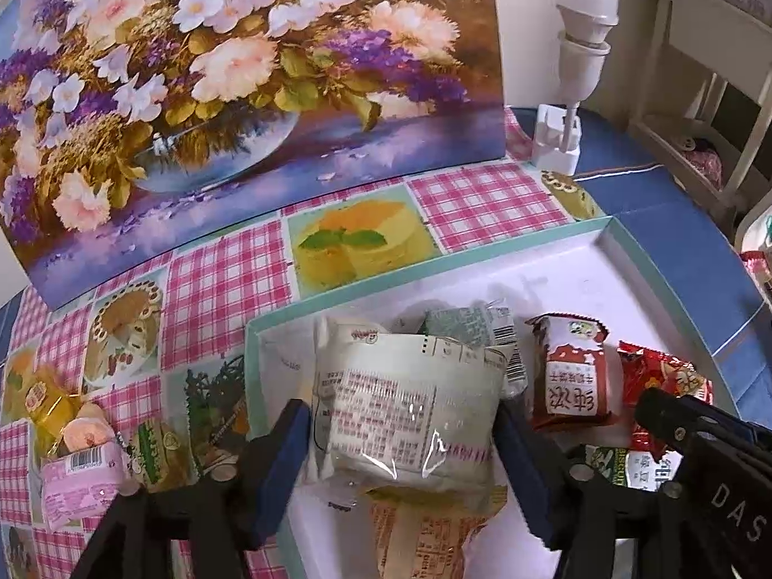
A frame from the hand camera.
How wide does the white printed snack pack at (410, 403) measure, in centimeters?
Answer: About 5 centimeters
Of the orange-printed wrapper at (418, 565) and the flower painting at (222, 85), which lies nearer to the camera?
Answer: The orange-printed wrapper
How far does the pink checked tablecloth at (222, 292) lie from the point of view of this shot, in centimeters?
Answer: About 26 centimeters
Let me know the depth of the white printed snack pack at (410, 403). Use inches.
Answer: About 4 inches
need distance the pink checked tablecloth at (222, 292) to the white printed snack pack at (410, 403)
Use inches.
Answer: About 9 inches
